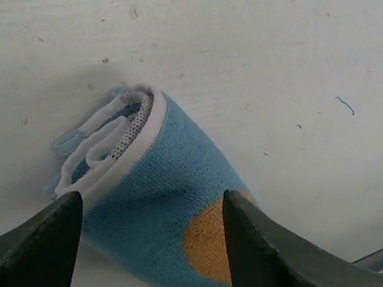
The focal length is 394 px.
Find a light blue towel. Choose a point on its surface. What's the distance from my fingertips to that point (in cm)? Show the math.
Where the fingertips would meet: at (153, 195), depth: about 14.8 cm
Light blue towel: at (149, 189), depth: about 16.3 cm
Forward = object depth - fingertip depth = 16.3 - 14.8 = 1.5 cm
Right of the fingertips: about -0.2 cm
Down from the fingertips: about 0.0 cm
Distance = sqrt(forward^2 + right^2 + down^2) = sqrt(1.5^2 + (-0.2)^2 + 0.0^2) = 1.5 cm
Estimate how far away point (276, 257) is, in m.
0.084
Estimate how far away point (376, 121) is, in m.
0.301
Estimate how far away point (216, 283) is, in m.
0.185
